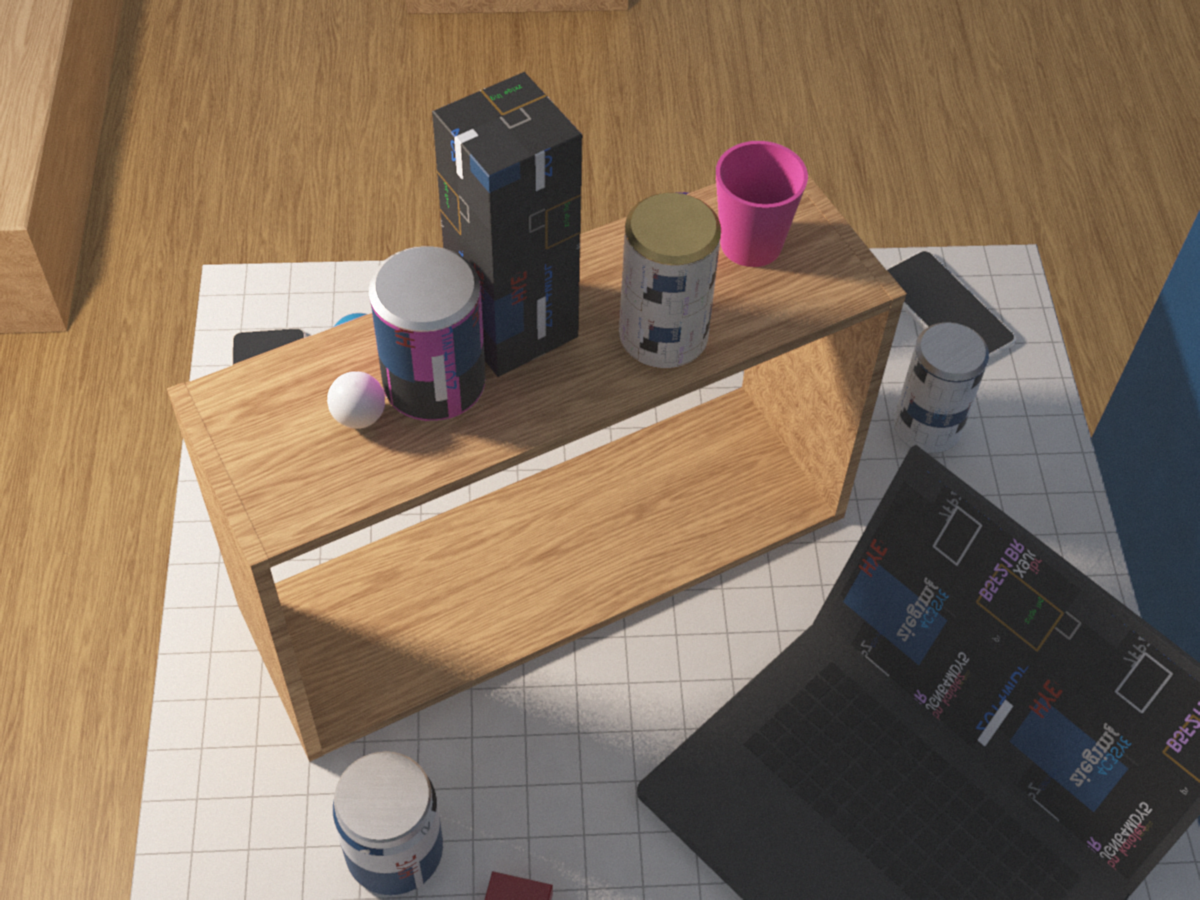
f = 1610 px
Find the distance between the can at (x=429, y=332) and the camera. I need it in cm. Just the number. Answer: 106
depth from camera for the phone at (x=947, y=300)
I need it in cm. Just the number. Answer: 162
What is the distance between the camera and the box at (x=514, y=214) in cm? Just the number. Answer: 104
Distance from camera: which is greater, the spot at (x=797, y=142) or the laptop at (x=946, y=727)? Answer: spot at (x=797, y=142)
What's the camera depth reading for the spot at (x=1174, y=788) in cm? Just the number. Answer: 122
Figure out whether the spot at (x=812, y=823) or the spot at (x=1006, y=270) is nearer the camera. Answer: spot at (x=812, y=823)
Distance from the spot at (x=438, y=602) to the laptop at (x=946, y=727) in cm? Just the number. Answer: 45
